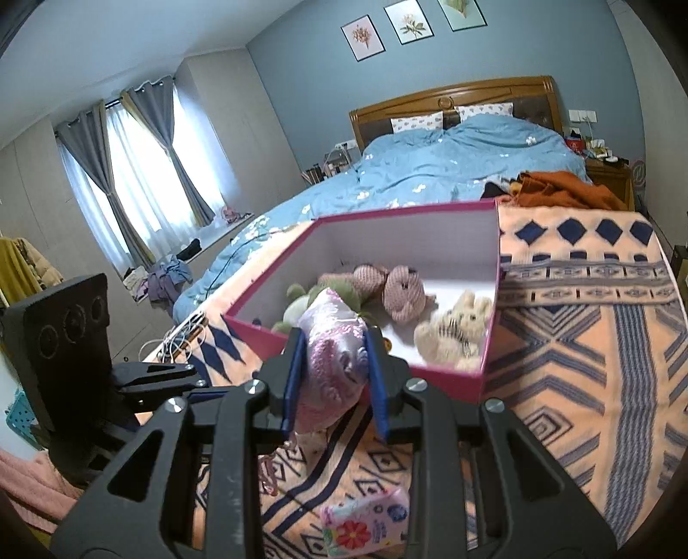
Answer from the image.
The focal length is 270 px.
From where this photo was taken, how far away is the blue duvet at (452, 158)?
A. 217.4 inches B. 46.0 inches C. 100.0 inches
B.
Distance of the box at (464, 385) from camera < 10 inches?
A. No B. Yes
B.
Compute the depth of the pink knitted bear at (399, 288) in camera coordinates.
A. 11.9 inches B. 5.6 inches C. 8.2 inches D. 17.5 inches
A.
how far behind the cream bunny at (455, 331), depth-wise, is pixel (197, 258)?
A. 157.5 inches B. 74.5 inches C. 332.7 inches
B.
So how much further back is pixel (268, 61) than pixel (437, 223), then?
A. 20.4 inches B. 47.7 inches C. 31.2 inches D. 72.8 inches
D.
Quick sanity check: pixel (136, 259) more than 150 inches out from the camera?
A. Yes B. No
B.
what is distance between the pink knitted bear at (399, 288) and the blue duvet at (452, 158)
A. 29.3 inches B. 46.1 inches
B.
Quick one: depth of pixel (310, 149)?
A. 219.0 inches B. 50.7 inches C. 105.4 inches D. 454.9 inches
C.
